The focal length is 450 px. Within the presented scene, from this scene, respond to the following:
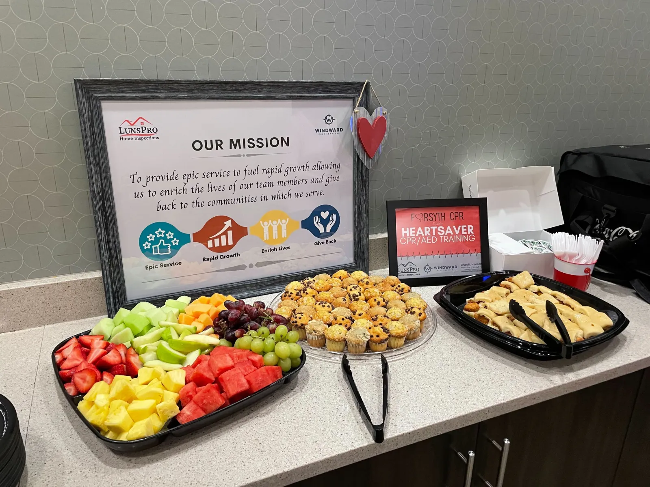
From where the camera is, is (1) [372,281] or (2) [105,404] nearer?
(2) [105,404]

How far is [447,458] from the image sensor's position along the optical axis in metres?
0.87

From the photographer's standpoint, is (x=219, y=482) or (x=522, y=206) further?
(x=522, y=206)

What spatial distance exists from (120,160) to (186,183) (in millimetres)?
158

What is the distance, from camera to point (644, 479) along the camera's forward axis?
118cm

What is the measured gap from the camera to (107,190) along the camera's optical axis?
103 cm

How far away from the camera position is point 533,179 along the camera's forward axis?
153 cm

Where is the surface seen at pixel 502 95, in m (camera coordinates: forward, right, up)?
(1.44, 0.57, 0.48)

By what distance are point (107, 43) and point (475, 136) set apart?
1.07 meters

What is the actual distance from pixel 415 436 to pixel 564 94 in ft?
4.27

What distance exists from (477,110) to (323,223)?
0.62 meters

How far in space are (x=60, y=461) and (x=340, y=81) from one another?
1044 millimetres

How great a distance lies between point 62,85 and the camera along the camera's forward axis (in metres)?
0.97

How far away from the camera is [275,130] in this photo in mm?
1178

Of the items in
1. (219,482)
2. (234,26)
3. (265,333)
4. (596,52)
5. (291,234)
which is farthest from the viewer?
(596,52)

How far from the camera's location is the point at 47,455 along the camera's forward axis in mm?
717

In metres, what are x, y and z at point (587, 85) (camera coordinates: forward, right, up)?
(1.55, 0.91, 0.55)

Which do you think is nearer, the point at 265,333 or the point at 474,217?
the point at 265,333

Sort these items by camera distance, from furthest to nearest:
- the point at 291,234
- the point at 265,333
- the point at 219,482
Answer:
the point at 291,234
the point at 265,333
the point at 219,482

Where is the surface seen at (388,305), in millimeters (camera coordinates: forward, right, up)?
(1110, 157, -155)

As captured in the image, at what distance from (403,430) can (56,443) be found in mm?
586

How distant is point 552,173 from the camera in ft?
4.91

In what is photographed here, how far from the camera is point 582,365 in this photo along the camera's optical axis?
37.8 inches
